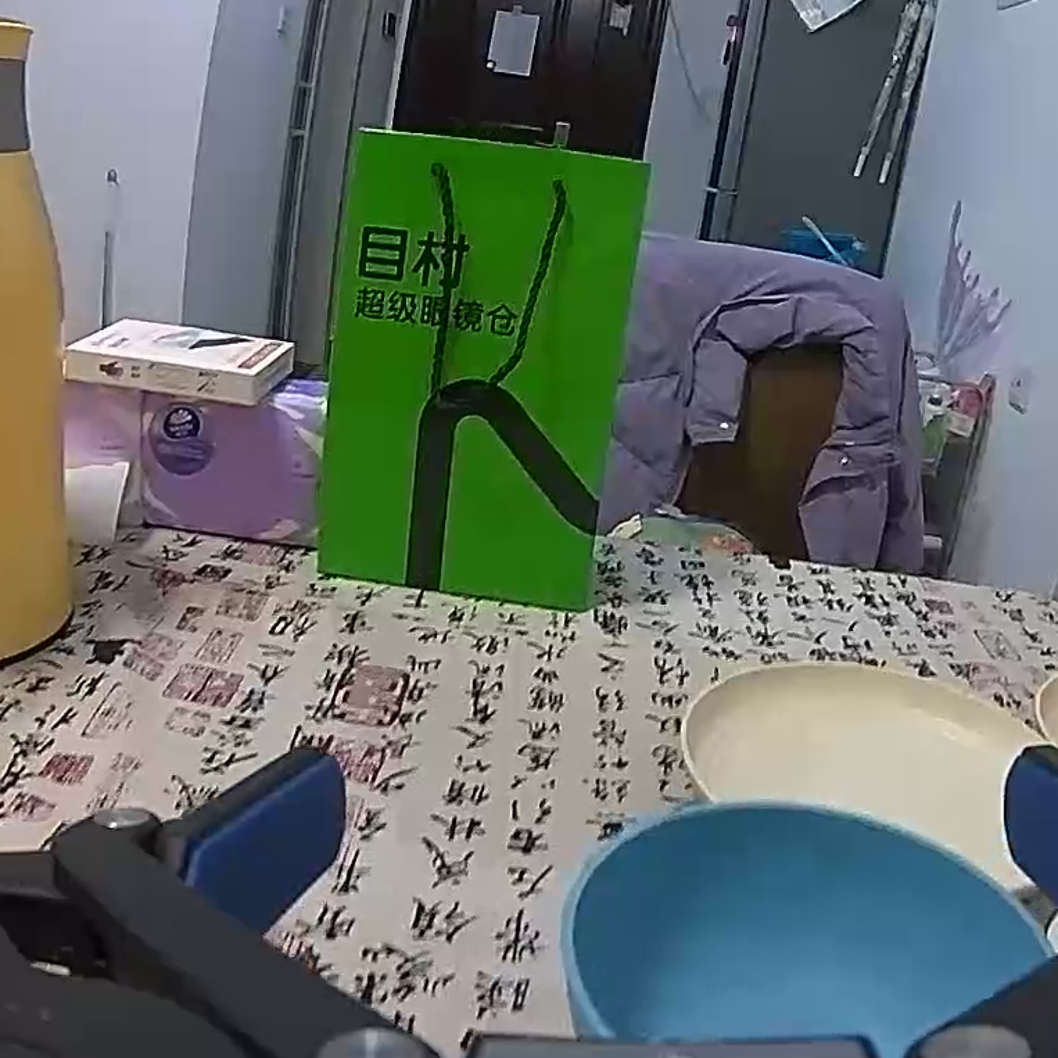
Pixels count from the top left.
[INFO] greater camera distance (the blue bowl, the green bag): the green bag
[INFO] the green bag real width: 0.173 m
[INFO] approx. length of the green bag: 0.272 m
